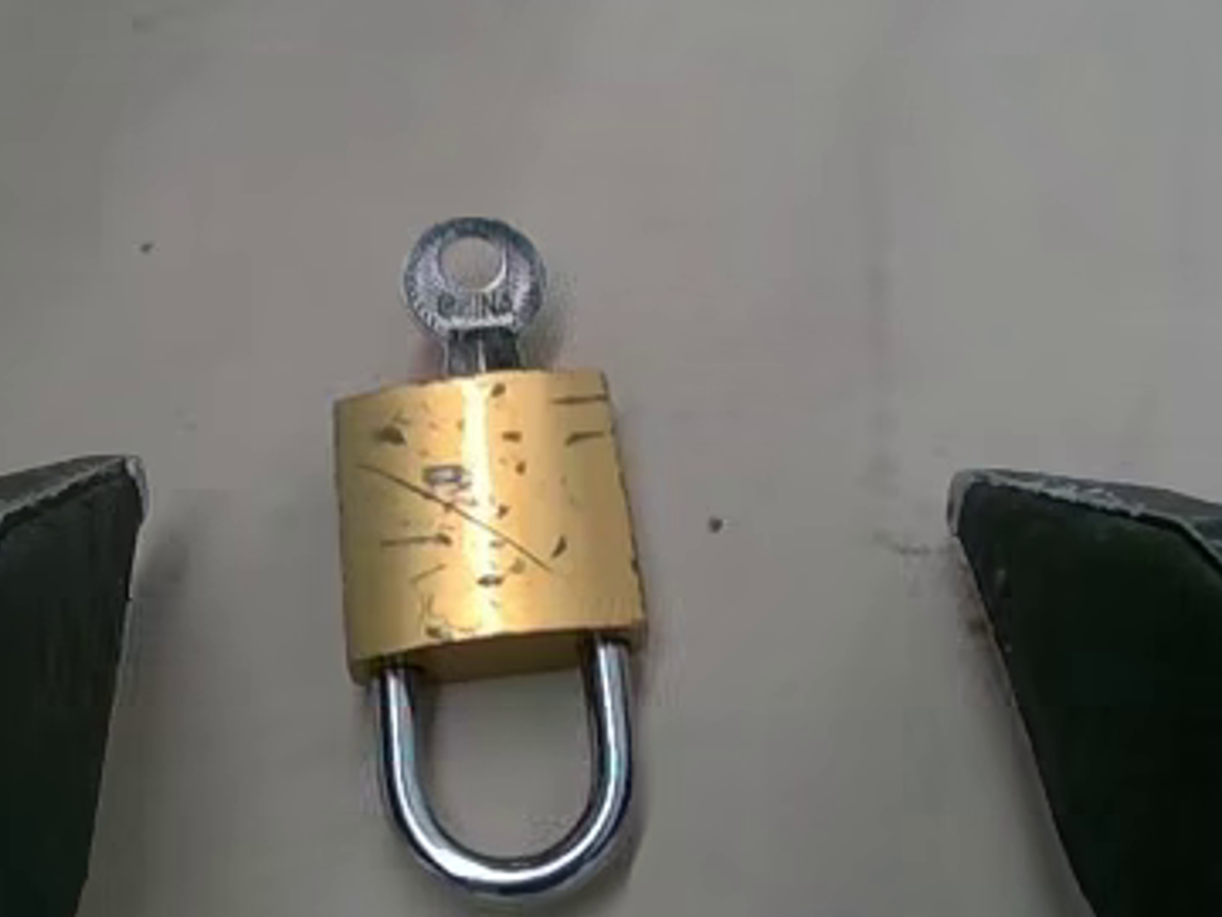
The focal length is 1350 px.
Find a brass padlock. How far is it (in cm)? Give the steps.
Position in the image: (487, 534)
Endpoints: (345, 569), (632, 548)
Apparent span = sqrt((632 - 345)^2 + (569 - 548)^2) = 288 px
True span ≈ 2.2 cm
Depth = focal length * true span / apparent span = 1350 * 2.2 / 288 = 10.3 cm
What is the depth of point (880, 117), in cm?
12.5
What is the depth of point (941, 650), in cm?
10.0
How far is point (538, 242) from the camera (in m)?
0.120
